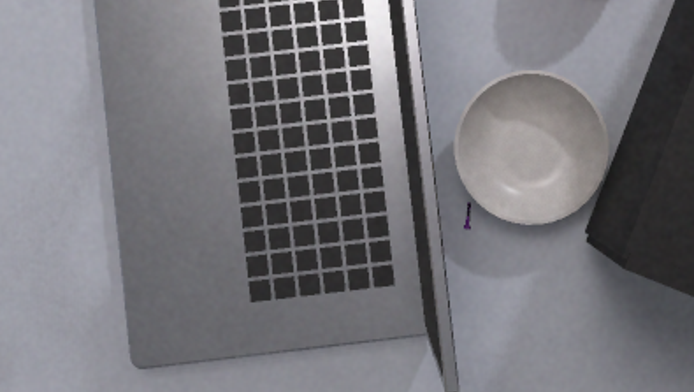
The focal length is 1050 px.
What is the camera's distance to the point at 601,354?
813 mm

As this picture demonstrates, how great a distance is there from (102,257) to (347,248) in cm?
19.2

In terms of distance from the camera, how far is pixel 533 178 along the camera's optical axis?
80.9cm

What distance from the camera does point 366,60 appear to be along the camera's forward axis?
2.663 feet

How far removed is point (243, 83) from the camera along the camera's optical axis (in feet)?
2.701

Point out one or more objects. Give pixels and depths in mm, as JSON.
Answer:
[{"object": "laptop", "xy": [271, 129], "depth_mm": 823}, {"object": "bowl", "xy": [531, 146], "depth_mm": 809}]

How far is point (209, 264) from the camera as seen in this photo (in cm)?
83.2

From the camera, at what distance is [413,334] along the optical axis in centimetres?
81.7

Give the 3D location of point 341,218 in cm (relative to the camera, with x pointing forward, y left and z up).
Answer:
(82.0, 0.3, -1.7)

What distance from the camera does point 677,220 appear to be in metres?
0.606

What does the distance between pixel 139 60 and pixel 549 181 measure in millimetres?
331

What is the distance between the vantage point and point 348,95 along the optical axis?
81.5 cm

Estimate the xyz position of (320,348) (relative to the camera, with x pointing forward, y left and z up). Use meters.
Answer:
(0.837, 0.019, -0.118)
